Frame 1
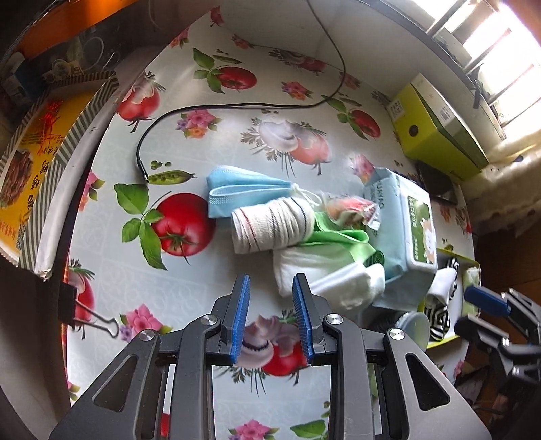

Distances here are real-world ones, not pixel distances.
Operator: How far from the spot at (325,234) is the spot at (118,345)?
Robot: about 24.6 centimetres
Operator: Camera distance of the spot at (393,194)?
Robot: about 21.2 centimetres
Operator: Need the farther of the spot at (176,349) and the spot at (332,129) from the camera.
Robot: the spot at (332,129)
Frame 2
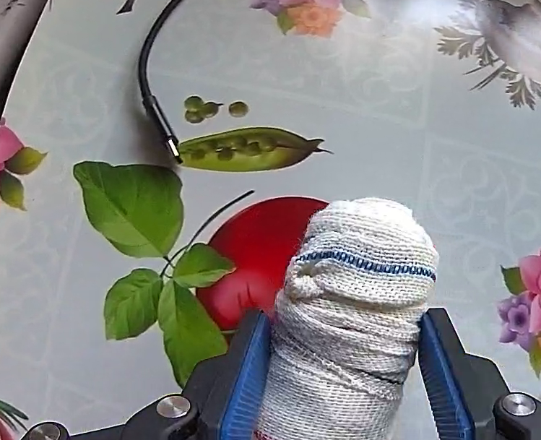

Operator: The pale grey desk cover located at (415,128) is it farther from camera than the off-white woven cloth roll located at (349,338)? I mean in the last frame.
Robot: yes
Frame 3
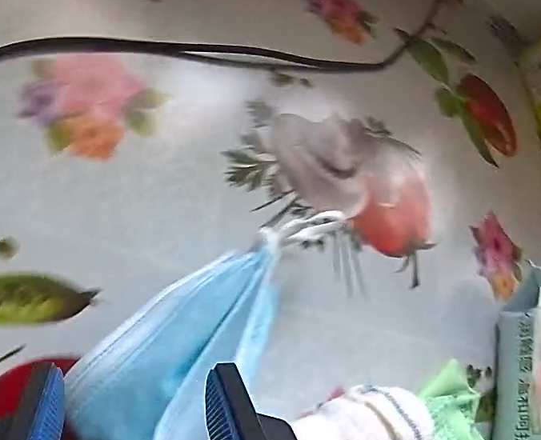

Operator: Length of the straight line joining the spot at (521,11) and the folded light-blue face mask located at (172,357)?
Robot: about 47.6 centimetres
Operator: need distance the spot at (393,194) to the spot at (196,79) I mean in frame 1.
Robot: about 32.2 centimetres
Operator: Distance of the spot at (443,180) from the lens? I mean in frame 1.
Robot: about 34.9 centimetres
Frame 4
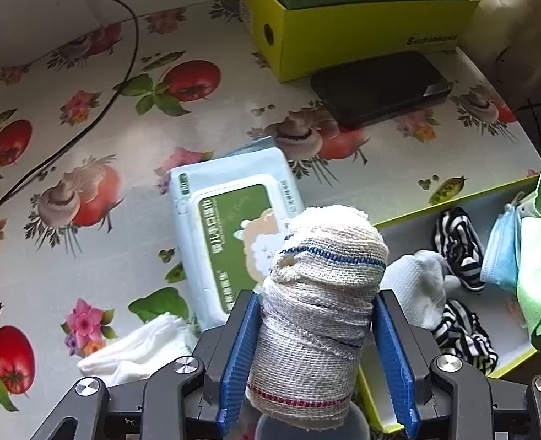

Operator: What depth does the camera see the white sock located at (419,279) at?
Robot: about 21.5 centimetres
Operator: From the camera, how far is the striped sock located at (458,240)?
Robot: about 25.3 centimetres
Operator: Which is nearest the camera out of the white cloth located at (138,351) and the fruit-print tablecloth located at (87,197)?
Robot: the white cloth
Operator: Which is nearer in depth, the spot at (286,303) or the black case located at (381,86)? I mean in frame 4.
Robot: the spot at (286,303)
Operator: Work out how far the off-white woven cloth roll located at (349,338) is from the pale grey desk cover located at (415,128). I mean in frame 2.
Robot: about 10.0 centimetres
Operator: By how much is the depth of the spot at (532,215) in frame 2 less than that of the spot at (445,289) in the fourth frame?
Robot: 8.1 centimetres
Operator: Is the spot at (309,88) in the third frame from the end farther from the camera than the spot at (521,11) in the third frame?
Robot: no
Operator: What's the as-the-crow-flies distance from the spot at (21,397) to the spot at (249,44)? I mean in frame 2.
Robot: about 17.3 centimetres
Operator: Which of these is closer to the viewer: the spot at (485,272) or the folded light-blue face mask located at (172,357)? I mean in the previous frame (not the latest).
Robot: the folded light-blue face mask located at (172,357)
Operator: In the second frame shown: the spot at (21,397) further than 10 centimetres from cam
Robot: yes
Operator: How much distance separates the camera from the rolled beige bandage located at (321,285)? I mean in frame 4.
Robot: about 10.6 centimetres
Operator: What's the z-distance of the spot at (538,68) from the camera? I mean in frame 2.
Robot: about 17.6 centimetres
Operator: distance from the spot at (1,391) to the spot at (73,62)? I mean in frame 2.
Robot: about 13.8 centimetres
